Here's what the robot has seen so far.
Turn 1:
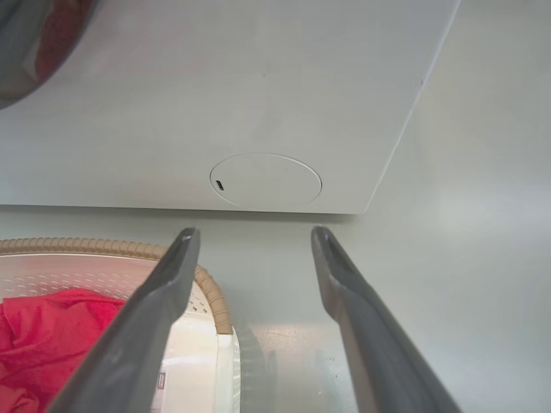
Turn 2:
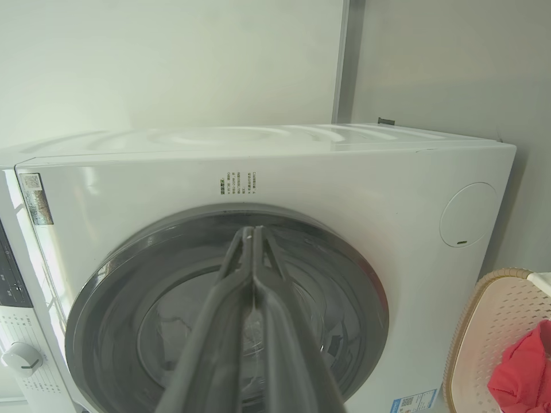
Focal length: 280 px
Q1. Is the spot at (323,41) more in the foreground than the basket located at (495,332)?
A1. Nope

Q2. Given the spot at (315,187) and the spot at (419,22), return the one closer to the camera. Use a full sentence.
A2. Of the spot at (315,187) and the spot at (419,22), the one in front from the camera's view is the spot at (315,187).

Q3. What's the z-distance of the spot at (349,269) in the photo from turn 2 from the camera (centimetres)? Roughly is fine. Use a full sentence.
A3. The depth of the spot at (349,269) in the photo from turn 2 is 42 centimeters.

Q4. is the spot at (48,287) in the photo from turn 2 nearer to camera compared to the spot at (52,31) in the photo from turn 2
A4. Yep

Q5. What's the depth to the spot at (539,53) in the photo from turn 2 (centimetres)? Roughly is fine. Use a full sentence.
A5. The spot at (539,53) in the photo from turn 2 is at a depth of 44 centimeters.

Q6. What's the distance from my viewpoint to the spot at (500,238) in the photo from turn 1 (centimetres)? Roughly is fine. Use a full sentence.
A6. Measured from the camera, the spot at (500,238) in the photo from turn 1 is 37 centimeters away.

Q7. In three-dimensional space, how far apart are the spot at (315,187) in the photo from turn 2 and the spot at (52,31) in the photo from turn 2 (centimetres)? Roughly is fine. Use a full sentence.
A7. The vector from the spot at (315,187) in the photo from turn 2 to the spot at (52,31) in the photo from turn 2 has a length of 94 centimeters.

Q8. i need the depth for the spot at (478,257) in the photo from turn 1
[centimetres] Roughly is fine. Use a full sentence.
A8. The distance from the camera to the spot at (478,257) in the photo from turn 1 is 37 centimeters.

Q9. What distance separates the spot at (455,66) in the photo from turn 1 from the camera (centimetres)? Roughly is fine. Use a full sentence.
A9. The distance between the camera and the spot at (455,66) in the photo from turn 1 comes out to 52 centimeters.

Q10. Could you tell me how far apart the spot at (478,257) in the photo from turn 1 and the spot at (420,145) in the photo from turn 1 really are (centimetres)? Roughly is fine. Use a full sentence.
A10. The distance from the spot at (478,257) in the photo from turn 1 to the spot at (420,145) in the photo from turn 1 is 19 centimeters.

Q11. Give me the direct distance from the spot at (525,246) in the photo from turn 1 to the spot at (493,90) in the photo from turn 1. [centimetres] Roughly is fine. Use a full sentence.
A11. The segment joining the spot at (525,246) in the photo from turn 1 and the spot at (493,90) in the photo from turn 1 has a length of 28 centimeters.

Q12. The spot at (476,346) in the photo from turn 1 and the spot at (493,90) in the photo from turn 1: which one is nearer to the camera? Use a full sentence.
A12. Between the spot at (476,346) in the photo from turn 1 and the spot at (493,90) in the photo from turn 1, the one more in the foreground is the spot at (476,346) in the photo from turn 1.

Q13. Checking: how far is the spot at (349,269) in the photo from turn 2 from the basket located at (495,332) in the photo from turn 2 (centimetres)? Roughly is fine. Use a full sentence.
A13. The basket located at (495,332) in the photo from turn 2 lies at a distance from the spot at (349,269) in the photo from turn 2 of about 25 centimeters.

